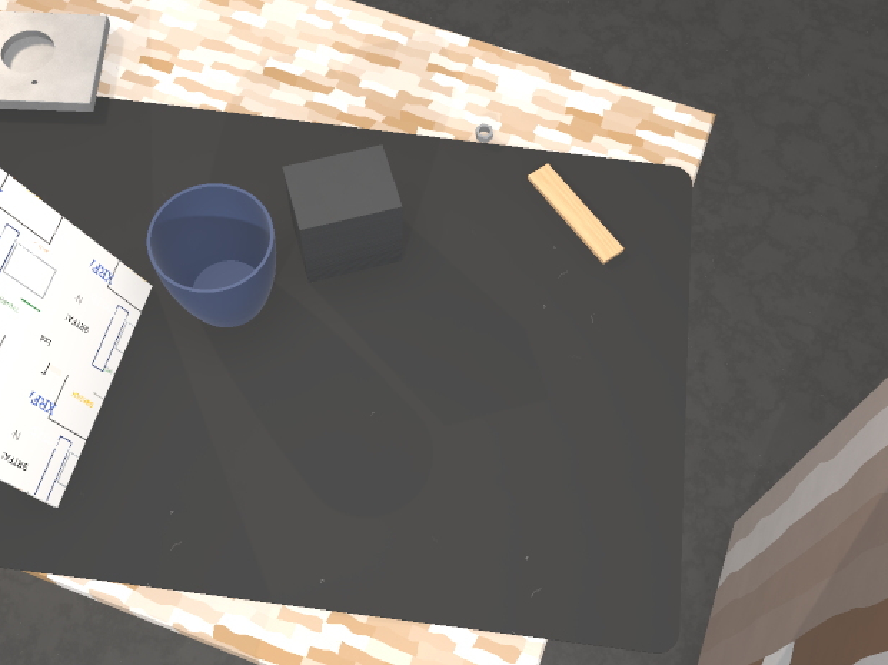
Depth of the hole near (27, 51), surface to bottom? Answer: 7 millimeters.
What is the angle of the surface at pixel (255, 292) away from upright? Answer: 6°.
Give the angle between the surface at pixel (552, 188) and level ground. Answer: 1°.
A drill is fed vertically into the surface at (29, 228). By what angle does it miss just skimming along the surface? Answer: 31°.
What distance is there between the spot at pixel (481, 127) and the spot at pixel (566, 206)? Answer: 96 millimeters.
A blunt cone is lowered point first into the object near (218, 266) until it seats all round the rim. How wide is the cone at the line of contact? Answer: 79 millimeters.
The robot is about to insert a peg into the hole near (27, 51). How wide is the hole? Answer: 42 millimeters.
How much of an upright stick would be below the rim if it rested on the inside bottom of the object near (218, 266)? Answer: 79 millimeters.
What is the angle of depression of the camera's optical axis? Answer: 65°.
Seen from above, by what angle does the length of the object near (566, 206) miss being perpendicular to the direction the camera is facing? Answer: 54°.
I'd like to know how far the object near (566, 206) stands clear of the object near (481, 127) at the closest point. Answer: 45 millimeters.
